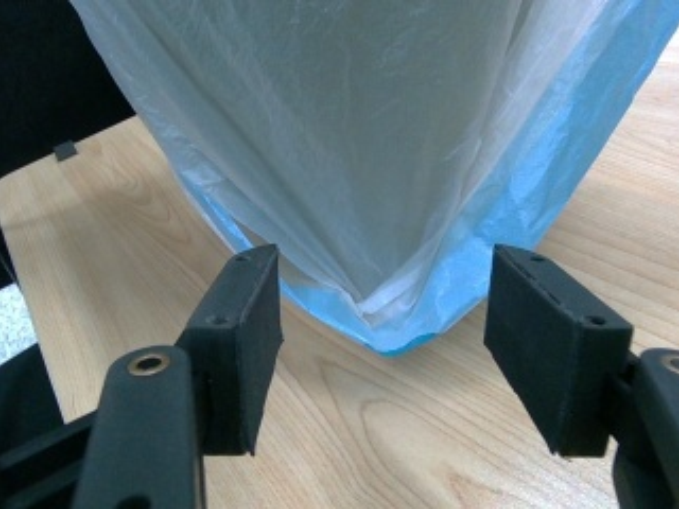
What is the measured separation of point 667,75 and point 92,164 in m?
0.486

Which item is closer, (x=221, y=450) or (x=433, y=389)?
(x=221, y=450)

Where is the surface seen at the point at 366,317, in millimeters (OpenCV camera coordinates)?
(10, 25, 182)

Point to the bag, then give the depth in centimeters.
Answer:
(395, 319), 17.8 centimeters

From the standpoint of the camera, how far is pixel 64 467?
0.063 meters

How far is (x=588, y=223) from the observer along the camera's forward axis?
22.6 cm

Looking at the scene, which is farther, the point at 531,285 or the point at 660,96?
the point at 660,96

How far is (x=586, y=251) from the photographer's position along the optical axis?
0.213m

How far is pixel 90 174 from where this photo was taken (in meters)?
0.425

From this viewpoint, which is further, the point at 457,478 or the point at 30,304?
the point at 30,304

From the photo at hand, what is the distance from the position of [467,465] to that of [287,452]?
6.5 centimetres

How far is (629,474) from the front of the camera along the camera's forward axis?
65 mm

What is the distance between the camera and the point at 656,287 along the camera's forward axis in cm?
18.9

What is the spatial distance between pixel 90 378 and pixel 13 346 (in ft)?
4.344

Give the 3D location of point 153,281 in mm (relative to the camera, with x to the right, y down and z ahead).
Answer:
(-110, 16, 274)

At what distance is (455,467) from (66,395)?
0.594ft

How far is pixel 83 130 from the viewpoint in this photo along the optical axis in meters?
1.087

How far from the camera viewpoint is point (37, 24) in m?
0.951
